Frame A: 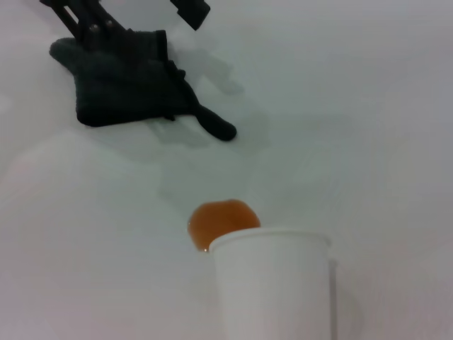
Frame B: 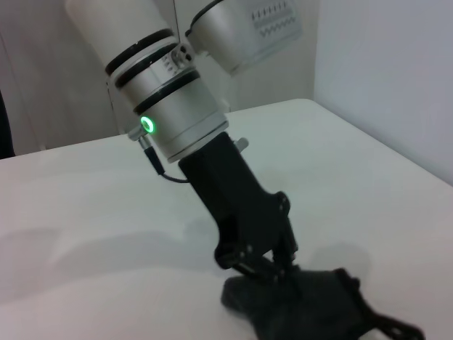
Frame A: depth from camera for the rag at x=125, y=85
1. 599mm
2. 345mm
2. 345mm
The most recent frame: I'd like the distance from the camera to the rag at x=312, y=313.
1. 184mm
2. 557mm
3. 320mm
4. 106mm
3. 320mm
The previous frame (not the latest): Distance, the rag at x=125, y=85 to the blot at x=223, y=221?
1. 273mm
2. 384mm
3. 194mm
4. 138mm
4. 138mm
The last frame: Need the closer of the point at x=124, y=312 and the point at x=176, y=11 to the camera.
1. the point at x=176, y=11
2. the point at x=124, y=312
2. the point at x=124, y=312
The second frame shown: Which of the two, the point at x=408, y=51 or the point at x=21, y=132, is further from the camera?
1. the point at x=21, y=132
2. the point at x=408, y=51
1. the point at x=21, y=132
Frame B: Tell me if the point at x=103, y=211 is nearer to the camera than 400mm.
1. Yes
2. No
2. No
